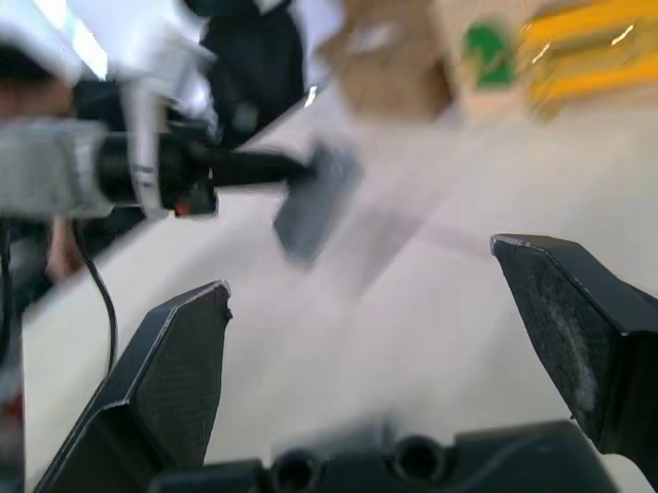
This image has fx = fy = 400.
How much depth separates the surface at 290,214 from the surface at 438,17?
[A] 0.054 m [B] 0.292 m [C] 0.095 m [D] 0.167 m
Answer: C
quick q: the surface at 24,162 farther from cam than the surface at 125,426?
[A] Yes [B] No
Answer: A
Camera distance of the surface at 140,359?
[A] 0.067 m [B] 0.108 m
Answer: A
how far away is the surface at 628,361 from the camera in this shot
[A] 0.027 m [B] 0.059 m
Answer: B
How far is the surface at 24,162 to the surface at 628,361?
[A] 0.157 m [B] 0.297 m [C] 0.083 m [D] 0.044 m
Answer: B
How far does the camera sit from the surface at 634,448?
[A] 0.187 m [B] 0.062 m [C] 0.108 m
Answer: B
